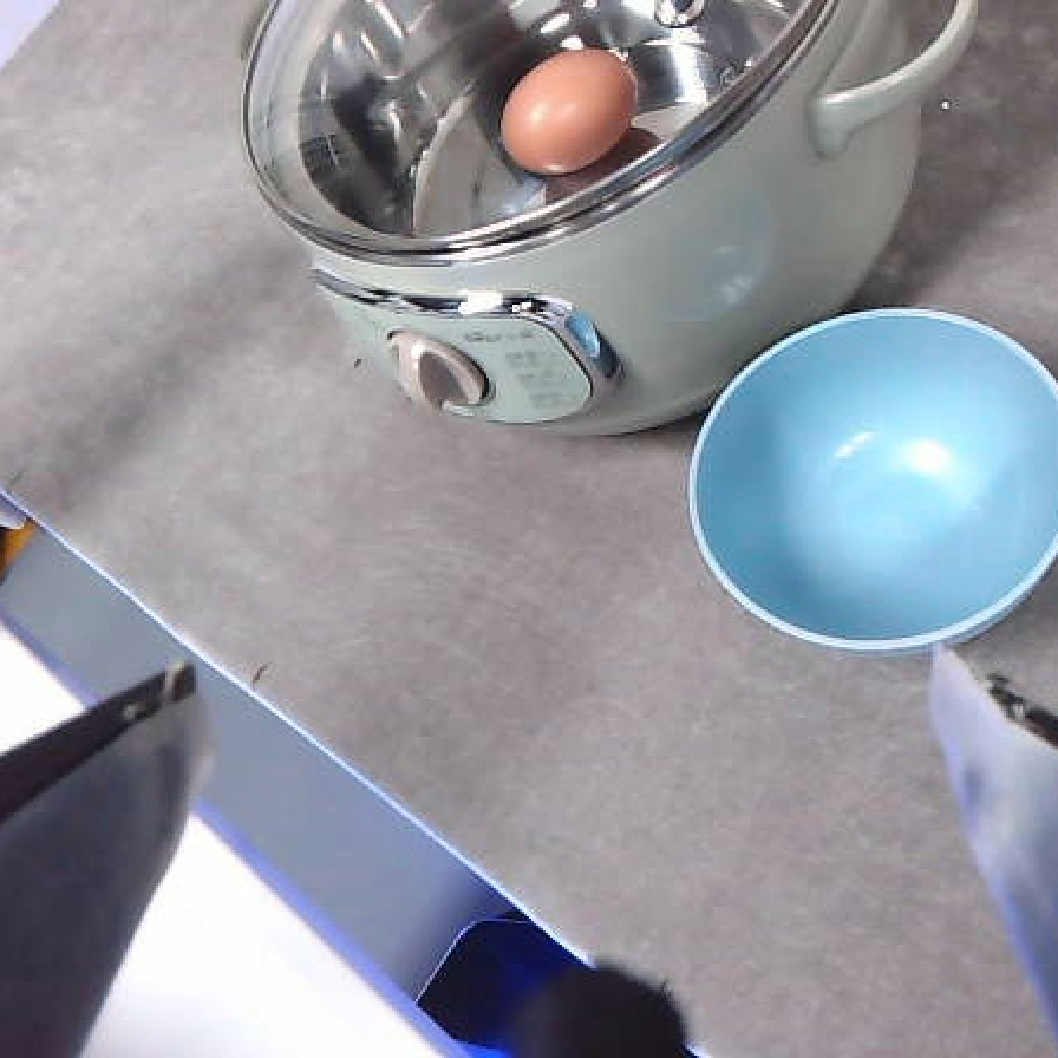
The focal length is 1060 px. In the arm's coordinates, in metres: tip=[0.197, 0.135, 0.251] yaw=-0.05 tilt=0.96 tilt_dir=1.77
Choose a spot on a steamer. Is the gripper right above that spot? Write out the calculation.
Steamer: pixel (728, 277)
Going straight down, the gripper lands at: (834, 959)
Error right in the image ≈ 0.001 m
Error up in the image ≈ 0.195 m
Image right, in the arm's axes = (cos(yaw), sin(yaw)) = (cos(-0.05), sin(-0.05)) = (0.999, -0.050)
Image up, in the arm's axes = (-sin(yaw), cos(yaw)) = (0.050, 0.999)
Move = error right * image right + error up * image up = 0.001 * (0.999, -0.050) + 0.195 * (0.050, 0.999) = (0.011, 0.195) m
Target = tip + move = (0.197, 0.135) + (0.011, 0.195) = (0.208, 0.330) m
Length of the move = sqrt(0.011^2 + 0.195^2) = 0.195 m
Lined up (within 0.02 m)? 0.195 >= 0.02, so no
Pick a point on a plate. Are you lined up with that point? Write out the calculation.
Plate: pixel (988, 395)
Going straight down, the gripper lands at: (834, 959)
Error right in the image ≈ 0.075 m
Error up in the image ≈ 0.158 m
Image right, in the arm's axes = (cos(yaw), sin(yaw)) = (cos(-0.05), sin(-0.05)) = (0.999, -0.050)
Image up, in the arm's axes = (-sin(yaw), cos(yaw)) = (0.050, 0.999)
Move = error right * image right + error up * image up = 0.075 * (0.999, -0.050) + 0.158 * (0.050, 0.999) = (0.083, 0.154) m
Target = tip + move = (0.197, 0.135) + (0.083, 0.154) = (0.280, 0.289) m
Length of the move = sqrt(0.083^2 + 0.154^2) = 0.175 m
Lined up (within 0.02 m)? 0.175 >= 0.02, so no
